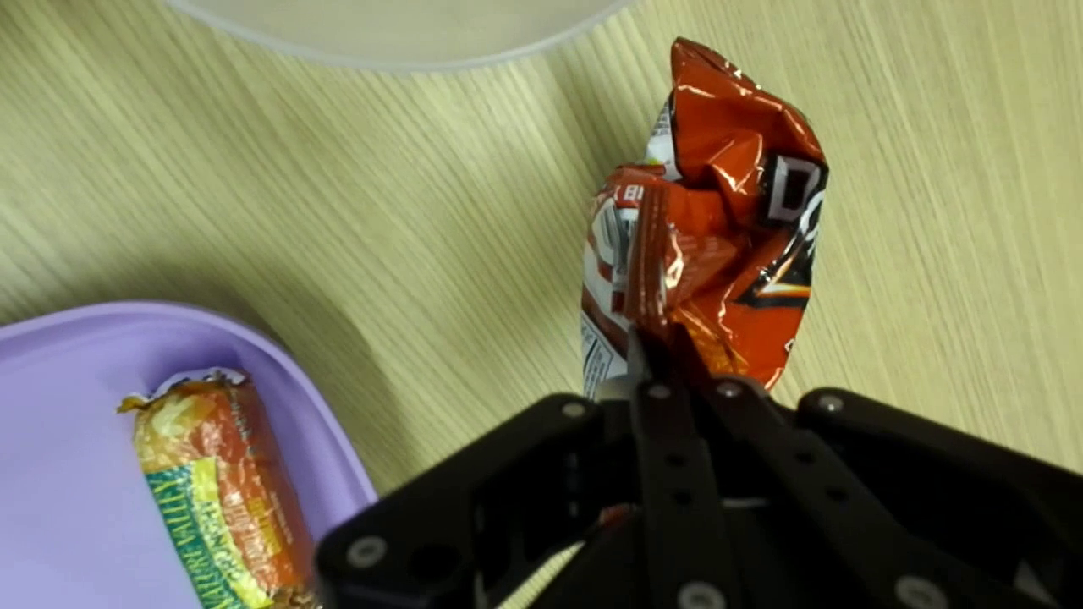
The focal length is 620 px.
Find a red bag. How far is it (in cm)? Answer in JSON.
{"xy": [719, 194], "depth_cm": 16.4}
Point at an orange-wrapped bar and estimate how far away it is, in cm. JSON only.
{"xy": [224, 491], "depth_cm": 22.4}
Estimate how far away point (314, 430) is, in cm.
25.4
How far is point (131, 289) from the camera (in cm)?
22.5
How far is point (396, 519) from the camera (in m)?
0.09
